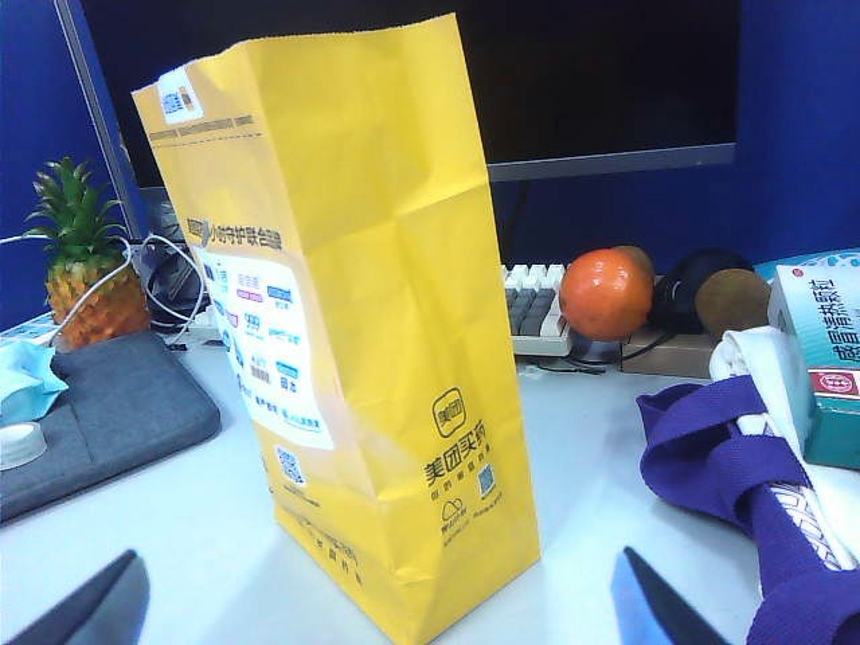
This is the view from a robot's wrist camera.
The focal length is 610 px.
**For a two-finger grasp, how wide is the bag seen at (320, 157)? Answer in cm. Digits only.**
14.0

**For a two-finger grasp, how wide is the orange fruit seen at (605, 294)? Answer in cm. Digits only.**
7.5

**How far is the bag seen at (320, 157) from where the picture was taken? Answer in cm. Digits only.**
21.8

